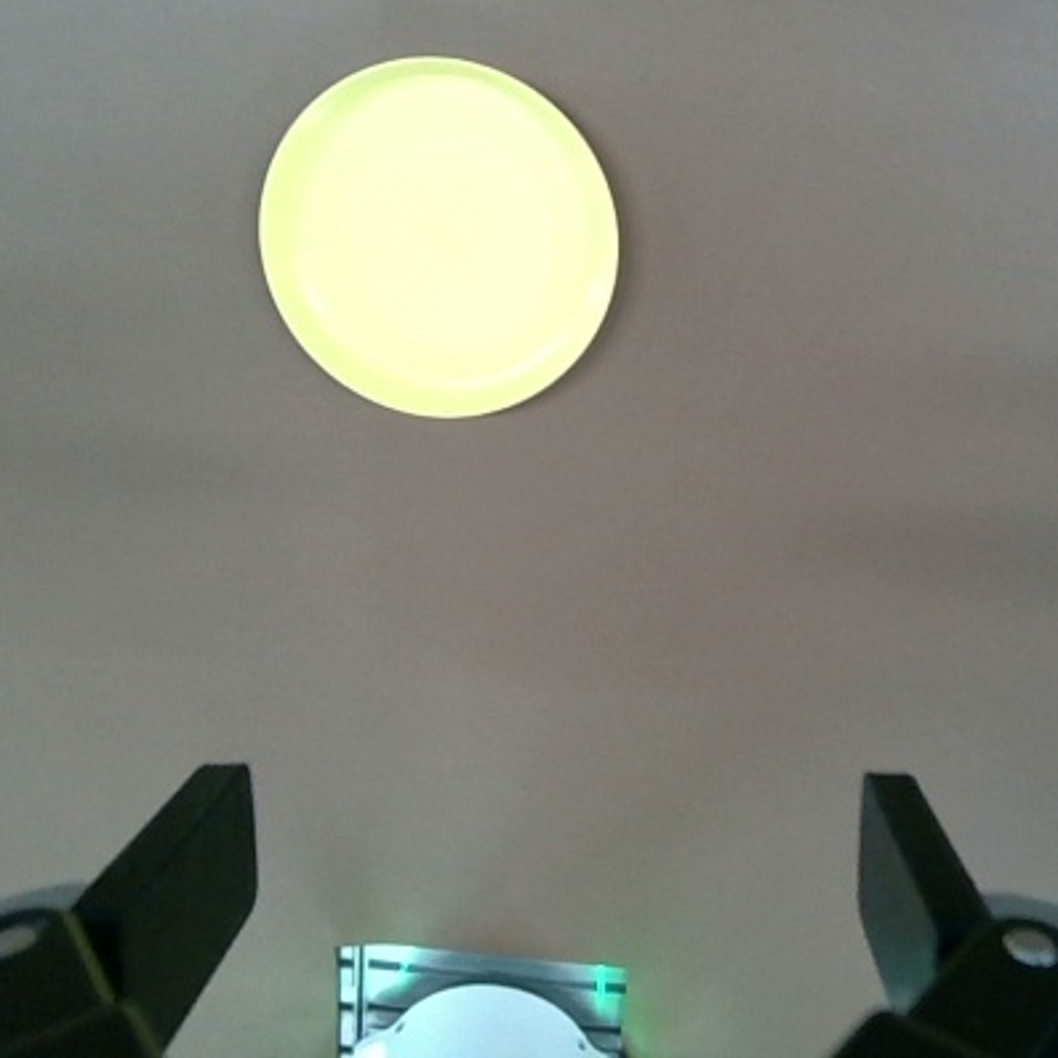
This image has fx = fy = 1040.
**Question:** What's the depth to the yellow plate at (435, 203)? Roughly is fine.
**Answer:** about 54 cm

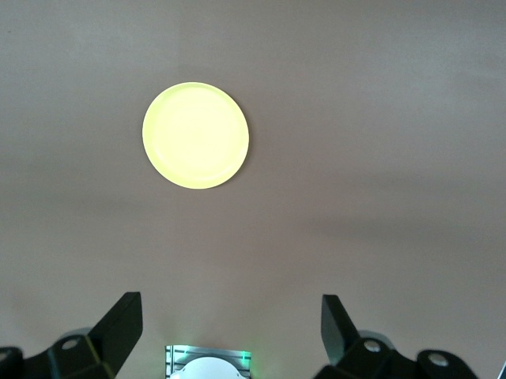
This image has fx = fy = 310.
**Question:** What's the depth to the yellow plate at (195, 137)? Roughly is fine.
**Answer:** about 55 cm

